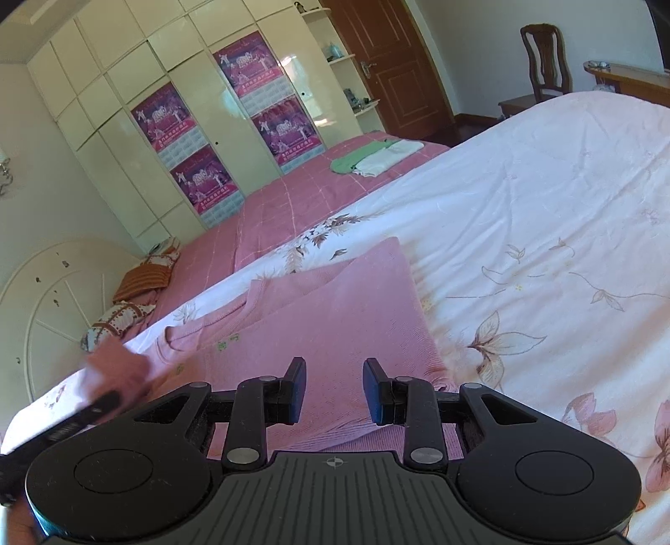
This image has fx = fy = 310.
farther of the floral quilt at (545, 210) and the surface at (247, 61): The surface at (247, 61).
the surface at (508, 392) depth (from camera): 17.1 cm.
more distant: the surface at (308, 268) or the surface at (96, 227): The surface at (96, 227).
3D distance between the floral quilt at (545, 210) and the surface at (245, 56): 234.1 cm.
lens-to-surface at (245, 56) distance: 171.1 cm.
distance from camera to the surface at (369, 226): 38.5 cm.
